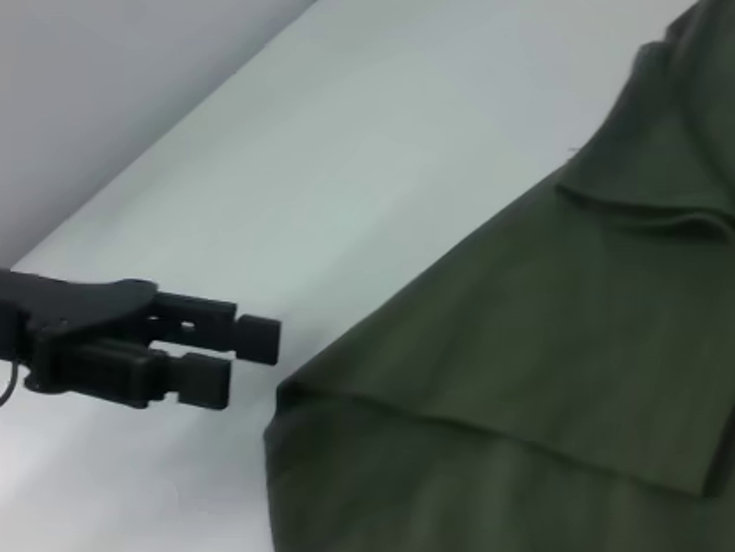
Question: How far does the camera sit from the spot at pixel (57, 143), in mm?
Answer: 758 mm

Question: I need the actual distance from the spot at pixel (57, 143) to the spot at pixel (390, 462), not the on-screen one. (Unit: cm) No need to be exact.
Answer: 45 cm

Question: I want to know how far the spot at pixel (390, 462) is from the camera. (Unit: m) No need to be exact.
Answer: 0.41 m

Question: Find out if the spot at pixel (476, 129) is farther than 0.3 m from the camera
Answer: yes

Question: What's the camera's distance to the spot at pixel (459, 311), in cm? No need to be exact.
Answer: 44 cm

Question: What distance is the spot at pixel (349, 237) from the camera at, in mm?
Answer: 535 mm

